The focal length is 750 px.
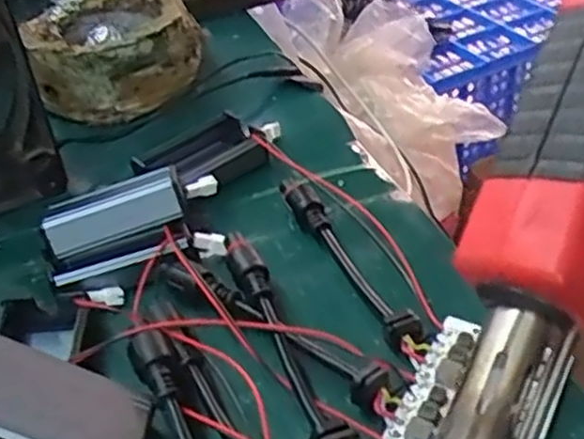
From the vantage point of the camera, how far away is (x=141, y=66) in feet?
1.196

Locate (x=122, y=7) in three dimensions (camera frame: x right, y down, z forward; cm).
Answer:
(-9.1, -11.4, 40.8)

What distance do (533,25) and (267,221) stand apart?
1.019 meters

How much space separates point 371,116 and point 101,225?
52.1 centimetres

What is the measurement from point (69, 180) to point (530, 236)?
235 mm

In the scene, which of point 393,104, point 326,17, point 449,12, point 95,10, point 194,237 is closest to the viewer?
point 194,237

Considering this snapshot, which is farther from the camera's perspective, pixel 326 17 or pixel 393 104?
pixel 326 17

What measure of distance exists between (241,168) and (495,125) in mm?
509

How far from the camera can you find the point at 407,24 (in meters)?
0.825

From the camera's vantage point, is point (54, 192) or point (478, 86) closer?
point (54, 192)

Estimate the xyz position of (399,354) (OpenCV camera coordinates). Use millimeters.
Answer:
(35, 43, 241)

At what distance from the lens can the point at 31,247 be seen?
30.7cm

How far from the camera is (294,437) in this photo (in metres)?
0.227

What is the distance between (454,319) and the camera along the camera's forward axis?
0.249m

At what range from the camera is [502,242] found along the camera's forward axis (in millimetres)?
145

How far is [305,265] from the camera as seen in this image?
282 mm

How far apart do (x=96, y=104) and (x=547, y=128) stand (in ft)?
0.874

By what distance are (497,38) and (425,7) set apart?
15.5 centimetres

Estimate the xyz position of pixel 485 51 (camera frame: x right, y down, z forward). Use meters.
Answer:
(0.296, -0.256, 1.146)

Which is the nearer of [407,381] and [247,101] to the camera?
[407,381]

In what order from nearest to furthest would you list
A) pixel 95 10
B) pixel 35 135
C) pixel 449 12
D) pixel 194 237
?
pixel 194 237
pixel 35 135
pixel 95 10
pixel 449 12

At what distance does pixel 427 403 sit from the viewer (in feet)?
0.721

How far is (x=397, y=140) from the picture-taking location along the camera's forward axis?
0.746 metres
